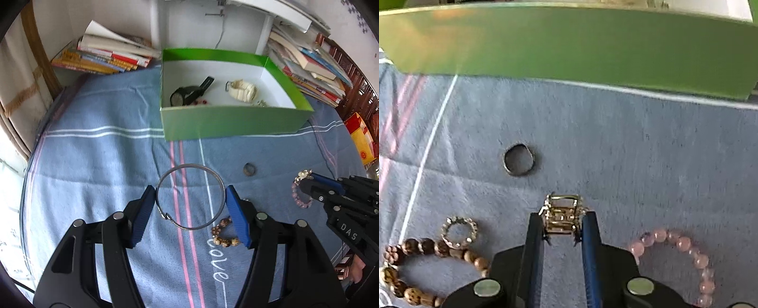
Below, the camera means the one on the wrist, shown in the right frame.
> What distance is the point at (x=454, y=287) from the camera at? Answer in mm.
In this image, the depth of the point at (x=454, y=287) is roughly 182 millimeters.
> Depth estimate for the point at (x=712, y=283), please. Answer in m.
The point at (x=712, y=283) is at a depth of 0.167 meters.
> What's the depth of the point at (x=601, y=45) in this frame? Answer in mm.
The range from the camera to the point at (x=601, y=45) is 190 millimeters.
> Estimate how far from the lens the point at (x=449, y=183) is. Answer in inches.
Seen from the camera, the point at (x=449, y=183) lies at a depth of 8.3 inches.
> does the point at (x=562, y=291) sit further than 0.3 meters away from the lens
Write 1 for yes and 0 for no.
0
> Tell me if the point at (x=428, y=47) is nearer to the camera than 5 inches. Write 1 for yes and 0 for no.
0
